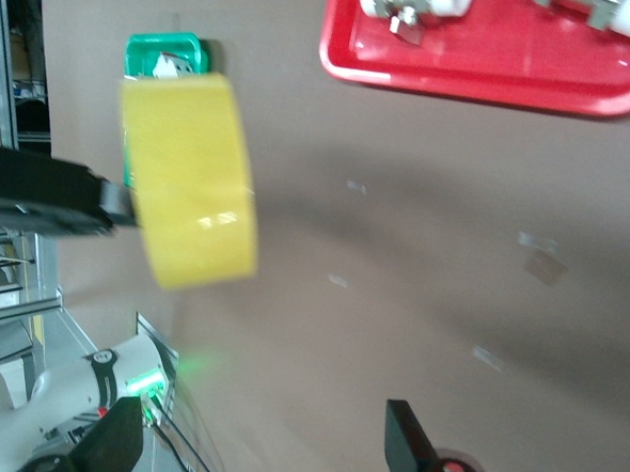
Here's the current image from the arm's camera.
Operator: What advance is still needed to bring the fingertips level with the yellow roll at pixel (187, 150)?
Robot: 9.7 cm
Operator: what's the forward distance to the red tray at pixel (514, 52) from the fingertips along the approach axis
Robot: 22.7 cm
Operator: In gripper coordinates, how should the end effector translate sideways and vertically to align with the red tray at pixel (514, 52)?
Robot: right 20.8 cm, then up 21.8 cm
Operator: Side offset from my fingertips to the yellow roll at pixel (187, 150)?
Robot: left 5.3 cm
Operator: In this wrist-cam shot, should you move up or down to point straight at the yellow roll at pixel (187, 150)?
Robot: up
